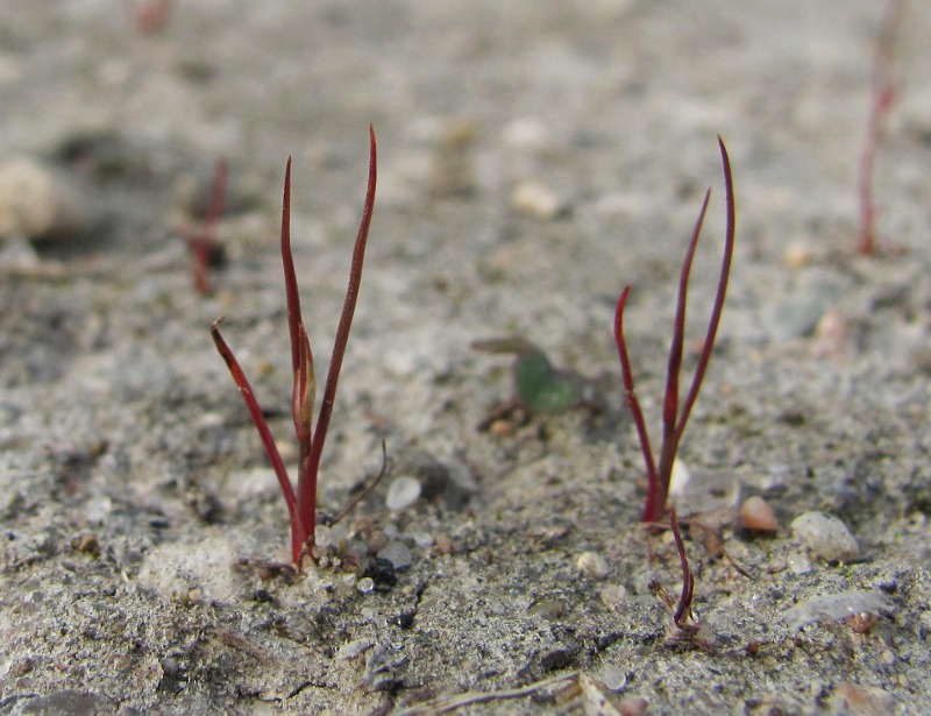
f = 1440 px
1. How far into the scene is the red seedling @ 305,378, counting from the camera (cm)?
Around 9.2 centimeters.
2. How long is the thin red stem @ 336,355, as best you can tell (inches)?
1.0 inches or so.
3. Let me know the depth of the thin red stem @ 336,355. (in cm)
Looks like 9.1 centimeters.
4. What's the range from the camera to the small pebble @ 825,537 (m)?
Looks like 0.099 meters.
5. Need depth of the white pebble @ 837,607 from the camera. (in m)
Approximately 0.093 meters.
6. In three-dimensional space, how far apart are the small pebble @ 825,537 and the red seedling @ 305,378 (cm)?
roughly 3.7 centimeters
